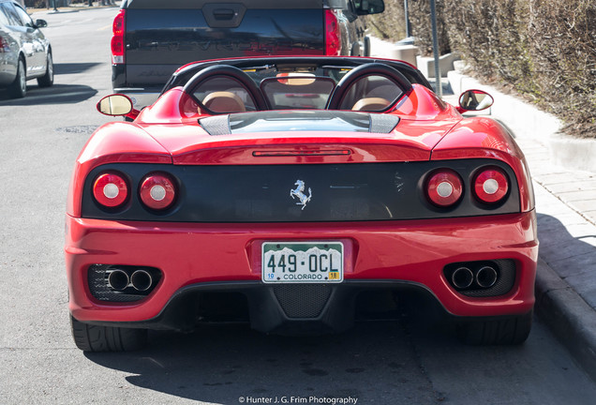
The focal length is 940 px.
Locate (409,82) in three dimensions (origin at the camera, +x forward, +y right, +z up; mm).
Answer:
(4996, 593, 643)

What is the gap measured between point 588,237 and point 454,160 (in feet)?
7.41

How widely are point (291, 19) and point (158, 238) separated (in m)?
6.18

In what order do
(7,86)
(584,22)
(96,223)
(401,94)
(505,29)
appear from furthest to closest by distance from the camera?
(7,86)
(505,29)
(584,22)
(401,94)
(96,223)

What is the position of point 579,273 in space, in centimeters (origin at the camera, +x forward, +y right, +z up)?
(498, 150, -38)

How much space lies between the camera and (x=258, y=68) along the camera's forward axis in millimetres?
5391

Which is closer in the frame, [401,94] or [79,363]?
[79,363]

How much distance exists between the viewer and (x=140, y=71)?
365 inches

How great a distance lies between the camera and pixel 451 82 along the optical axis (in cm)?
1519

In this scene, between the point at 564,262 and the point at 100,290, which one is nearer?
the point at 100,290

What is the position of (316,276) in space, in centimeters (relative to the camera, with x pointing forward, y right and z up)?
(365, 7, -29)

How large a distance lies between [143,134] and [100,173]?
0.27m

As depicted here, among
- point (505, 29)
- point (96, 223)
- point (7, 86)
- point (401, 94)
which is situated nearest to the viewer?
point (96, 223)

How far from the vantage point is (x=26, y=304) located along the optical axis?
16.5 ft

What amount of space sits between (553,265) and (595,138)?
3.06 m

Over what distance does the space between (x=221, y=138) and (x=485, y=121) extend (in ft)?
4.07

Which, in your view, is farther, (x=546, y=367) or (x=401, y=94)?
(x=401, y=94)

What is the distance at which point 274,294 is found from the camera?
12.1ft

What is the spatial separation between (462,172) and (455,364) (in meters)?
0.88

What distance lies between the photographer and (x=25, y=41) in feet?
55.3

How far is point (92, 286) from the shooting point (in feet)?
12.6

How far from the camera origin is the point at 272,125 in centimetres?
395

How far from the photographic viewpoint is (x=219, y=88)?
18.5 ft
